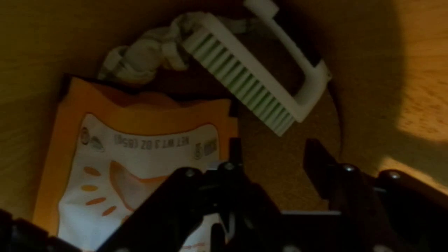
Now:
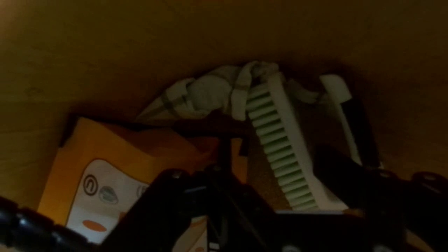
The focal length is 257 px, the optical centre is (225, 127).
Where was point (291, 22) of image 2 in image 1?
out of view
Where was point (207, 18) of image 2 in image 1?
out of view
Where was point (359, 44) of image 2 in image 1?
out of view
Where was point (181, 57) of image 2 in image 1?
[98, 28]
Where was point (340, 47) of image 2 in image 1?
out of view
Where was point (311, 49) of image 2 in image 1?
out of view
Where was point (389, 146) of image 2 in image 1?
[321, 44]
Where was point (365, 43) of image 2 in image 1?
out of view
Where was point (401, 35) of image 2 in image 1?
out of view
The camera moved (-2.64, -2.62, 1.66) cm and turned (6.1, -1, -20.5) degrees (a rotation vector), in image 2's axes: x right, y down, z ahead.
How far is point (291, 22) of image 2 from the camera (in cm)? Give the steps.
In image 1: out of view, so can't triangulate
Estimated depth ≈ 12.3 cm
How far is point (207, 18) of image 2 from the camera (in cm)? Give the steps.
In image 1: out of view, so can't triangulate
Estimated depth ≈ 11.5 cm
